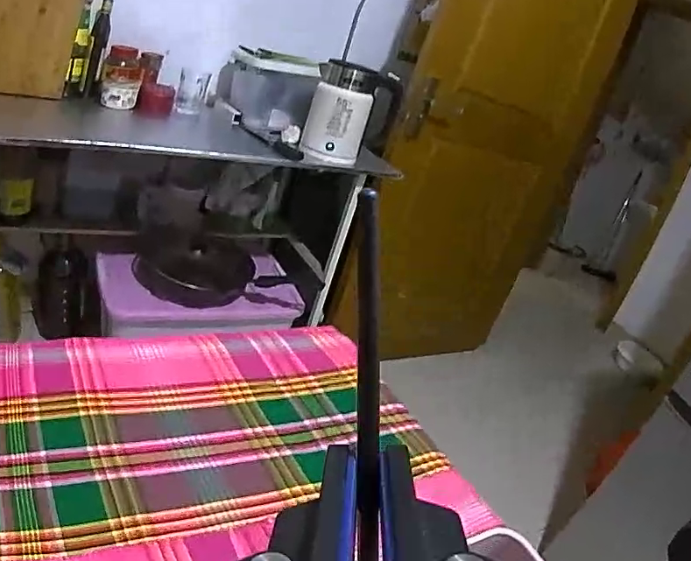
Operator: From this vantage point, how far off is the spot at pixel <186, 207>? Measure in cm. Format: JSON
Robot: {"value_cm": 147}
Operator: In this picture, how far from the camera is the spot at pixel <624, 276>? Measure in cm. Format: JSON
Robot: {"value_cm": 285}
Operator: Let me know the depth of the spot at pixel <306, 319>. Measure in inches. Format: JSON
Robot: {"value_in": 60}
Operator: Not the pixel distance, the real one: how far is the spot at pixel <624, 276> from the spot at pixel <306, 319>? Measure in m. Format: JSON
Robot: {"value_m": 2.19}
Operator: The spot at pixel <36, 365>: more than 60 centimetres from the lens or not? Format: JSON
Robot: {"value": false}
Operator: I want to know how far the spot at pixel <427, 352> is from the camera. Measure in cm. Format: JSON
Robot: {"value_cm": 205}
